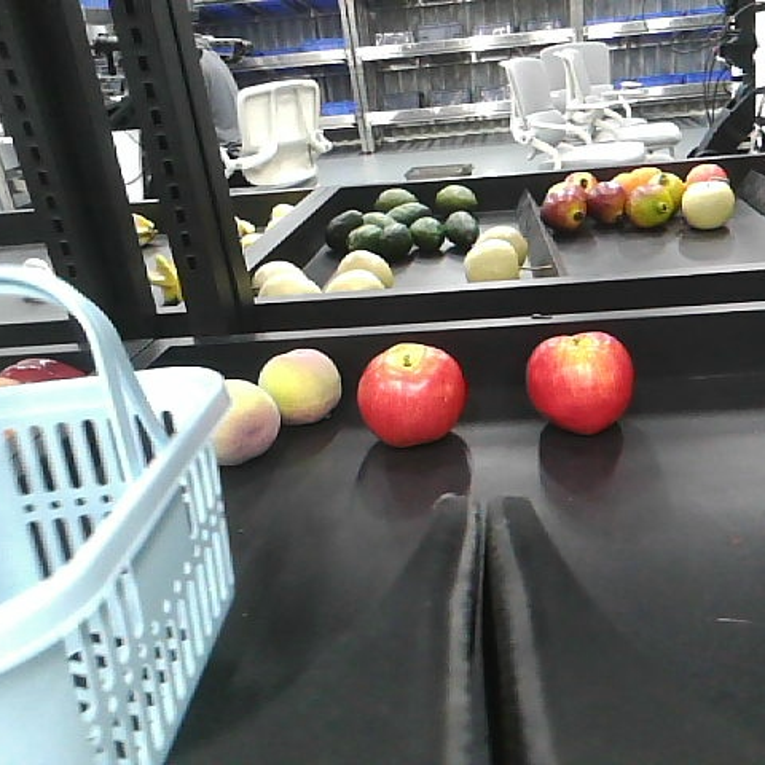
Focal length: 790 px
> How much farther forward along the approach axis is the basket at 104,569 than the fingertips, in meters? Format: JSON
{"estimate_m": 0.16}
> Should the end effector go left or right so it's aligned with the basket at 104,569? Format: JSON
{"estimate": "left"}
